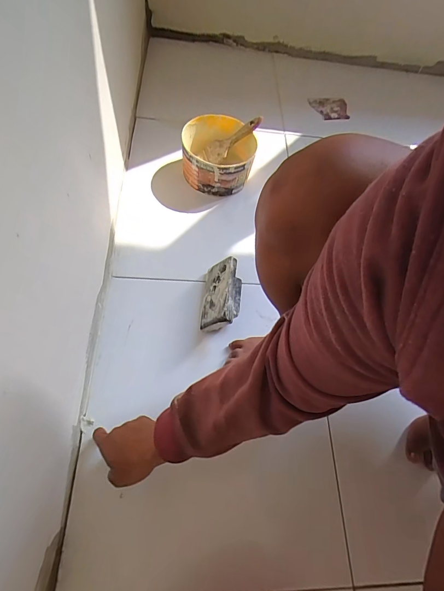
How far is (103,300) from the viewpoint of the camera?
1.972 feet

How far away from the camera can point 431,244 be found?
0.424 feet

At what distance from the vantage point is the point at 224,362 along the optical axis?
23.23 inches

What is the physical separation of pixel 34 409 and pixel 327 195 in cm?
47.8

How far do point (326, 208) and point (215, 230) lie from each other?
497 millimetres

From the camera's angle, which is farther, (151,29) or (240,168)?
(151,29)

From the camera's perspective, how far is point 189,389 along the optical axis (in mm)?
392

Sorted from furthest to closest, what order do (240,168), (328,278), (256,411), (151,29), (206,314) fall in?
(151,29) → (240,168) → (206,314) → (256,411) → (328,278)

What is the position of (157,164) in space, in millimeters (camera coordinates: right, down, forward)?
(-154, -316, 773)

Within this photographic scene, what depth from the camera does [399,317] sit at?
150 millimetres

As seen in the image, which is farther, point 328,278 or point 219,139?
point 219,139

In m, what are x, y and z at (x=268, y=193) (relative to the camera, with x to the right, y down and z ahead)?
(0.039, -0.085, 0.267)

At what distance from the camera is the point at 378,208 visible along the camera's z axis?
159mm

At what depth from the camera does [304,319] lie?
23.2 centimetres

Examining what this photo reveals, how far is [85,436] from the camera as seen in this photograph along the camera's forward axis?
0.511 meters

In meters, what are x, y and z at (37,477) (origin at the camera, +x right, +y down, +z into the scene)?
(-0.253, 0.250, 0.441)

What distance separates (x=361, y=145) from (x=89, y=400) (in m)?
0.522

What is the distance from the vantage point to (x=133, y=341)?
587mm

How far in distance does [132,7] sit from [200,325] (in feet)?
2.868

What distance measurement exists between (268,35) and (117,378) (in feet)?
3.481

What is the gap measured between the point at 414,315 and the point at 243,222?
1.990 feet

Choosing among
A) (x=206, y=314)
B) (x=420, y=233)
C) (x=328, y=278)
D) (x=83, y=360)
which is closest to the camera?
(x=420, y=233)
